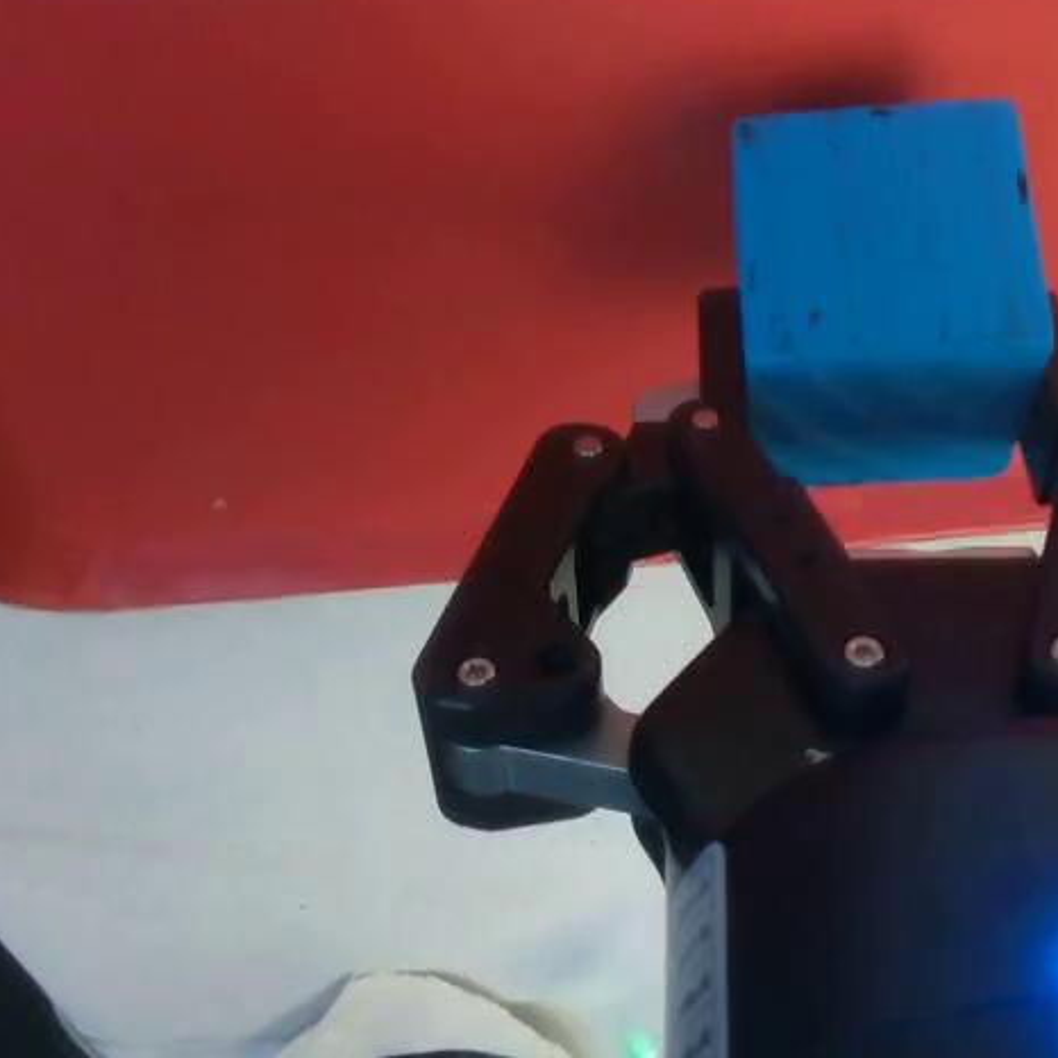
<question>Is the blue block more than 10 cm wide, edge to edge?
A) No
B) Yes</question>
<answer>A</answer>
